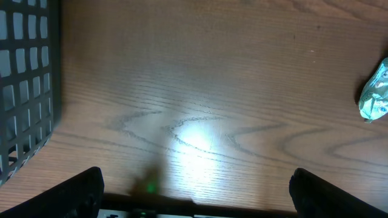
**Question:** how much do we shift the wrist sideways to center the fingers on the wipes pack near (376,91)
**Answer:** 11.3 in right

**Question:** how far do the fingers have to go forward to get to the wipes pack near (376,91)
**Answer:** 8.7 in

